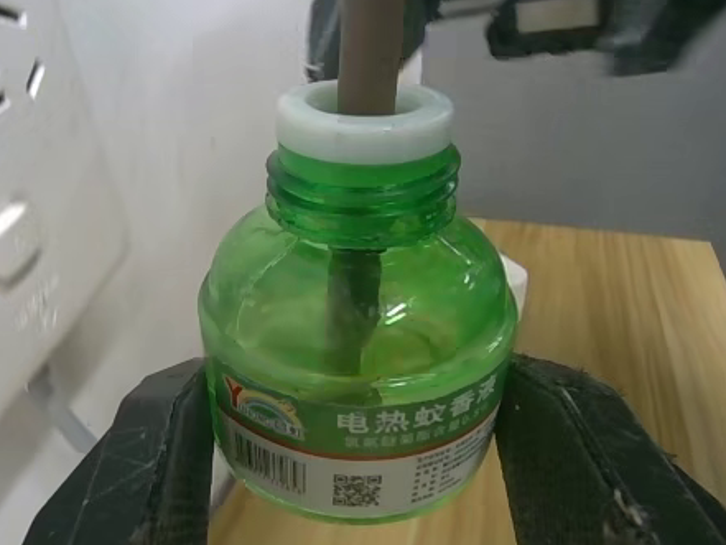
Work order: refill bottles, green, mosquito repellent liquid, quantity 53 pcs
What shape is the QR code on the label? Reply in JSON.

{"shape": "square"}

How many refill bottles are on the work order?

The work order lists 53 pcs.

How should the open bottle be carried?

Keep it upright to avoid spills.

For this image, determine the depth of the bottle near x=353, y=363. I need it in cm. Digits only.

8

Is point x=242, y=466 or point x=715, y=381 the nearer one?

point x=242, y=466

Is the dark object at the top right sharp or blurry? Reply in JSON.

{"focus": "blurry"}

